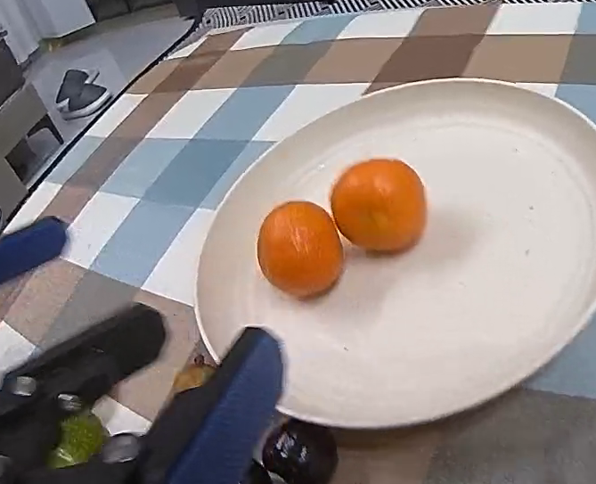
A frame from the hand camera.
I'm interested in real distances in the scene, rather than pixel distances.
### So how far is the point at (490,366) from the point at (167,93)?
41.1 cm

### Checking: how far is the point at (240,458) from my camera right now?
9.7 cm

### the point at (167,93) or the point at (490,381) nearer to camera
the point at (490,381)

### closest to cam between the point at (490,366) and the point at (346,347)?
the point at (490,366)

